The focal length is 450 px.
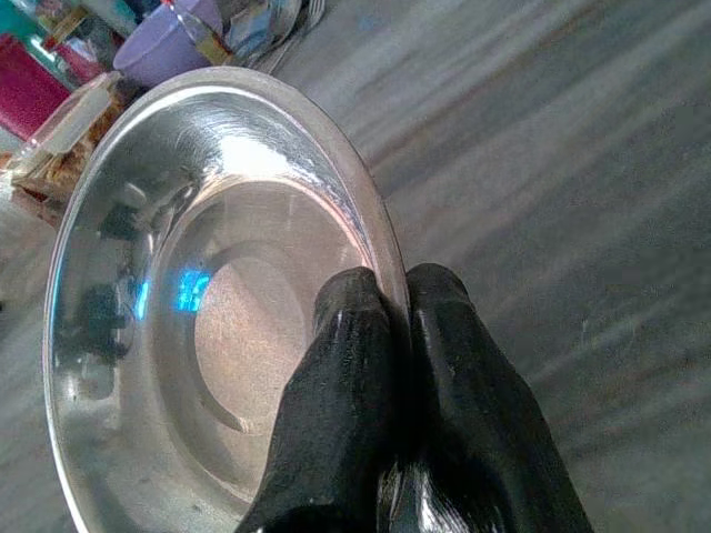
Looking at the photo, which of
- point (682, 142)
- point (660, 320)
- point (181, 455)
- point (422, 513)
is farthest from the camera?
point (181, 455)

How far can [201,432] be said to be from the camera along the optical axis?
0.153m

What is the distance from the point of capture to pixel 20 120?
0.513 meters

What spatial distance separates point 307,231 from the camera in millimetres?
134

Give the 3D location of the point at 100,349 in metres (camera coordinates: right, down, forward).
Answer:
(-0.094, 0.032, 0.165)

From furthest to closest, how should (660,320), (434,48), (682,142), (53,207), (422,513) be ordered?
(53,207) → (434,48) → (682,142) → (660,320) → (422,513)

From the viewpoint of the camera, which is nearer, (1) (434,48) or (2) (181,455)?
(2) (181,455)

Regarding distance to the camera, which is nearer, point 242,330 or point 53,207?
point 242,330

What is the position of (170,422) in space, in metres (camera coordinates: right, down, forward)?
(-0.066, 0.056, 0.158)

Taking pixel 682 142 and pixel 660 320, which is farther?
pixel 682 142

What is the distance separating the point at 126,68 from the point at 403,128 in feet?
1.181

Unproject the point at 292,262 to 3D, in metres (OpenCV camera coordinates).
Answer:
(-0.020, 0.000, 0.138)

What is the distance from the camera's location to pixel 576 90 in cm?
16.3

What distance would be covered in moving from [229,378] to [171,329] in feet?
0.110

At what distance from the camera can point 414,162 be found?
18.7cm

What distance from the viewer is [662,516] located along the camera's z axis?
0.084 meters

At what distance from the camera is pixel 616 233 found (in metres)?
0.123

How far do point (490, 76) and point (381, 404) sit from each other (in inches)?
7.07

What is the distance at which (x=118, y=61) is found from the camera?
1.636 feet

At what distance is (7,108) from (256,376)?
55.5 cm

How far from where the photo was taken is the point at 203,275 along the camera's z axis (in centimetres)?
16.1

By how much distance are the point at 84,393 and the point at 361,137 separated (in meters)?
0.164

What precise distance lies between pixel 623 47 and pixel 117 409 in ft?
0.735
